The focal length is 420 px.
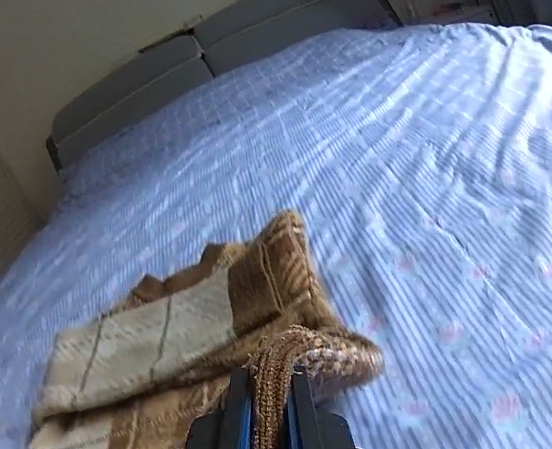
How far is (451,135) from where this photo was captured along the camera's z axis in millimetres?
517

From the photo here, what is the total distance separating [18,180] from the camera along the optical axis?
229.2 cm

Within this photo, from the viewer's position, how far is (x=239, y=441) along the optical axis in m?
0.08

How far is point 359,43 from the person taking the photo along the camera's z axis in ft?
4.82

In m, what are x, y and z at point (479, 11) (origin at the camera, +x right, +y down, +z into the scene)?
(1.104, -1.189, 1.911)

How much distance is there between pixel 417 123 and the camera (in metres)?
0.59

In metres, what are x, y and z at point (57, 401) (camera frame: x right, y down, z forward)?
(-0.232, 0.182, 0.374)

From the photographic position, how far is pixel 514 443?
192 millimetres

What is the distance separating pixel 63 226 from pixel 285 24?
136.6 centimetres

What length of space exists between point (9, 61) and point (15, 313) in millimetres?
2046

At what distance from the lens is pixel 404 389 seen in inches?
10.70

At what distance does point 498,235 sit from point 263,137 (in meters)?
0.60

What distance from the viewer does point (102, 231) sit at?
856 mm

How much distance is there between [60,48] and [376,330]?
8.007ft

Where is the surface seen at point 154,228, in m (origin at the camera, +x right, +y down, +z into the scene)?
(-0.207, 0.004, 0.698)

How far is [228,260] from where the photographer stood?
0.46m

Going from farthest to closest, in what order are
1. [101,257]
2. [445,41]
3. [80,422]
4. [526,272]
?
[445,41] > [101,257] > [80,422] > [526,272]

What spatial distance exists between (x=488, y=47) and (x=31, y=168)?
96.95 inches

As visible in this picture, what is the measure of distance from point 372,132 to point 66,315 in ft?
1.80

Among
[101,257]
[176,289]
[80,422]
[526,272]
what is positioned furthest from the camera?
[101,257]

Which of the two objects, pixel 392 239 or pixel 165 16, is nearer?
pixel 392 239

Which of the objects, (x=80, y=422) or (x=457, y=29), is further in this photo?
(x=457, y=29)

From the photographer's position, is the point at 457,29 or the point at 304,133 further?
the point at 457,29
